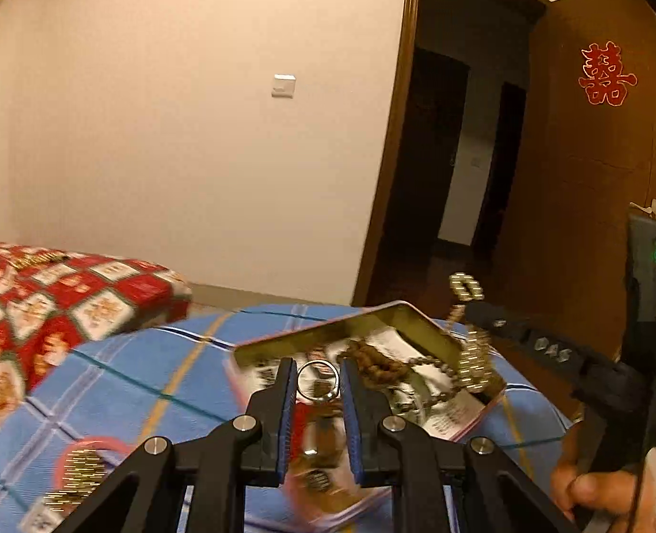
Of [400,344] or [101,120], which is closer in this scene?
[400,344]

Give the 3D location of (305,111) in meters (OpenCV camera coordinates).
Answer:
(-0.086, -0.638, 1.079)

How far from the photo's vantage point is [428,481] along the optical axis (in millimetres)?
52

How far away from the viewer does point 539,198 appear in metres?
1.102

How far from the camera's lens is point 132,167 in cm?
110.7

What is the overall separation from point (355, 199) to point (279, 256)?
429 mm

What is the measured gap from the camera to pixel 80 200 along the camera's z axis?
1133 mm

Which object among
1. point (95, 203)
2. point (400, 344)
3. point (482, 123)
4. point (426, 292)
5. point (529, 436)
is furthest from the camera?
point (482, 123)

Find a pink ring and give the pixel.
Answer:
(70,451)

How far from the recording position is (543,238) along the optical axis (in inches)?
41.64

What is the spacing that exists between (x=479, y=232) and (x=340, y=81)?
99.35 inches

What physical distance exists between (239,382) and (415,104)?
2.931m

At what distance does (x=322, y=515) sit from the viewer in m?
0.108

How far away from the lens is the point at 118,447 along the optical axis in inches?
5.51

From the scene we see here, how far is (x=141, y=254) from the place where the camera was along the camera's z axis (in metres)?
1.282

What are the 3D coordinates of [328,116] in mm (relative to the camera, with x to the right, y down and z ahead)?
(8, -614, 1092)

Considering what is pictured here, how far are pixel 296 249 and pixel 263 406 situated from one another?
1.242 m

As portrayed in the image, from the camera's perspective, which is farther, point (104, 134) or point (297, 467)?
point (104, 134)
